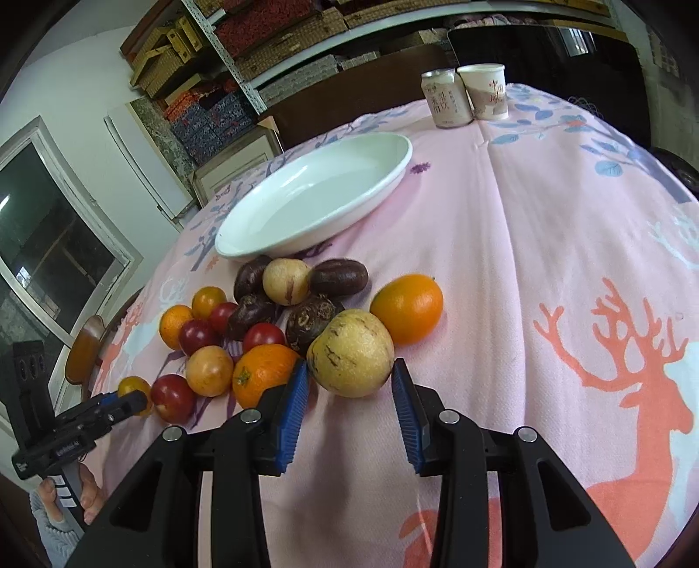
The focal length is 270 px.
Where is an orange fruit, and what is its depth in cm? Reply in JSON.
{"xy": [409, 304], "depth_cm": 13.0}
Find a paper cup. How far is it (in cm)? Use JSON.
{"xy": [489, 95], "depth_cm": 25.8}
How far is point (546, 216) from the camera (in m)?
0.150
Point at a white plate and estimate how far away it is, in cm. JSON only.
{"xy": [328, 188], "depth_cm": 32.0}
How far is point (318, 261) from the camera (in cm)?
23.2
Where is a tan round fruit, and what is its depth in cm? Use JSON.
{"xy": [350, 358], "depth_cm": 10.6}
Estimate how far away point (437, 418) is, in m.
0.076
